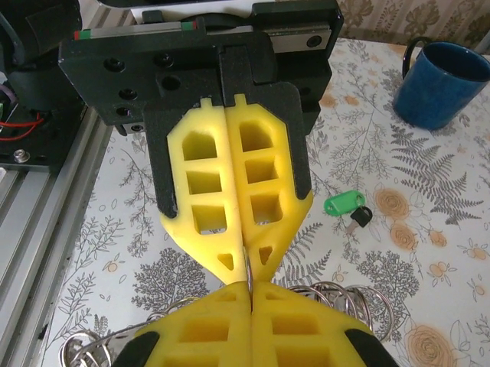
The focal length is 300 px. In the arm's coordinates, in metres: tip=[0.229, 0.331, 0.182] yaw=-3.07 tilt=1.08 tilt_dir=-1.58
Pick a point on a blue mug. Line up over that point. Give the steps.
Blue mug: pixel (444, 77)
Spot straight below the gripper: (216, 359)
Gap right in the image ≈ 0.250 m
Gap up in the image ≈ 0.280 m
Image right, in the arm's axes = (cos(yaw), sin(yaw)) = (cos(-3.07), sin(-3.07)) = (-0.997, -0.072)
Image up, in the arm's axes = (-sin(yaw), cos(yaw)) = (0.072, -0.997)
Move = gap right × image right + gap up × image up = 0.250 × (-0.997, -0.072) + 0.280 × (0.072, -0.997) = (-0.229, -0.297) m
Target = tip + move = (0.229, 0.331) + (-0.229, -0.297) = (0.000, 0.034) m
Length of the move = √((-0.229)² + (-0.297)²) = 0.375 m
Lined up before moving (within 0.02 m)? 0.375 ≥ 0.02, so no
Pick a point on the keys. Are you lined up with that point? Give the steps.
Keys: pixel (342, 204)
Spot straight below the gripper: (216, 359)
Gap right in the image ≈ 0.127 m
Gap up in the image ≈ 0.143 m
Image right, in the arm's axes = (cos(yaw), sin(yaw)) = (cos(-3.07), sin(-3.07)) = (-0.997, -0.072)
Image up, in the arm's axes = (-sin(yaw), cos(yaw)) = (0.072, -0.997)
Move = gap right × image right + gap up × image up = 0.127 × (-0.997, -0.072) + 0.143 × (0.072, -0.997) = (-0.116, -0.152) m
Target = tip + move = (0.229, 0.331) + (-0.116, -0.152) = (0.113, 0.179) m
Length of the move = √((-0.116)² + (-0.152)²) = 0.191 m
Lined up (within 0.02 m)? 0.191 ≥ 0.02, so no
